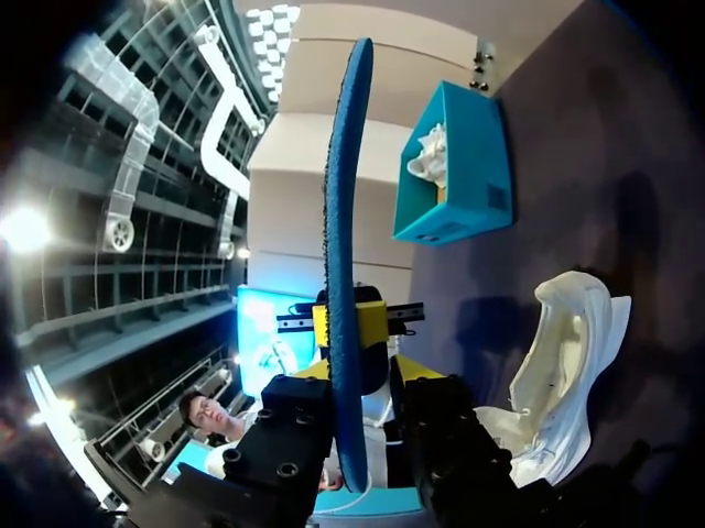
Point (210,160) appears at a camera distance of 3.42 meters.
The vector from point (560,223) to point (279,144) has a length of 1.93 meters.
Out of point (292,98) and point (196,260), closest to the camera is point (292,98).
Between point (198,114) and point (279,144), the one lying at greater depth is point (198,114).
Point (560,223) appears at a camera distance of 0.24 meters.
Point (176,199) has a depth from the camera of 3.38 meters.
